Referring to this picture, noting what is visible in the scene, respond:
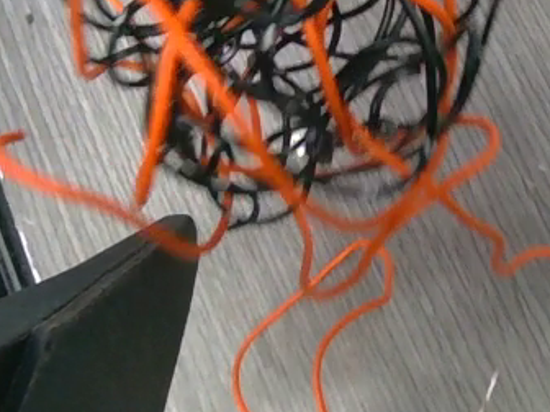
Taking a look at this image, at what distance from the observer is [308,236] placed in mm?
228

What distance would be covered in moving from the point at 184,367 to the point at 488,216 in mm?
108

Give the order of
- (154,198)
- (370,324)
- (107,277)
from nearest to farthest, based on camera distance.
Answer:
1. (107,277)
2. (370,324)
3. (154,198)

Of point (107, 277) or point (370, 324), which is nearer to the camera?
point (107, 277)

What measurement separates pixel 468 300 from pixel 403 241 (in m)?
0.027

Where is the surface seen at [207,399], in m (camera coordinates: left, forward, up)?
(0.020, 0.236, -0.061)

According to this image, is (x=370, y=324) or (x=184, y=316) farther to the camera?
(x=370, y=324)

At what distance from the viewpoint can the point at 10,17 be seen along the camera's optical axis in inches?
10.36

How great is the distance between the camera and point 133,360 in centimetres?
12.1

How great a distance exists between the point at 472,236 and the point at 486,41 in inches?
2.42

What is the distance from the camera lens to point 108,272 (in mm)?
115

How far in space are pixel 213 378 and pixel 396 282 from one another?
66 millimetres

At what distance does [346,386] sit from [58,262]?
0.104 m

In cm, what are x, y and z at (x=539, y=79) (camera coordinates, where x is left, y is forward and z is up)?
(-8.5, 21.5, 4.1)

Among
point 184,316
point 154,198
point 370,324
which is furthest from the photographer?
point 154,198

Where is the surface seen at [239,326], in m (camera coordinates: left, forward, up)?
(0.010, 0.234, -0.038)

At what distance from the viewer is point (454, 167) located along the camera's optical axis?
8.67 inches

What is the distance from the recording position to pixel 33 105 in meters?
0.258

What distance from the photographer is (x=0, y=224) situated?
0.855ft

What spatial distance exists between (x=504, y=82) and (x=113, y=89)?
0.132 meters

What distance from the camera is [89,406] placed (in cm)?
10.5

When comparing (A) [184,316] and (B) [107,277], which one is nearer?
(B) [107,277]

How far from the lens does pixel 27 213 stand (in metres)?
0.255
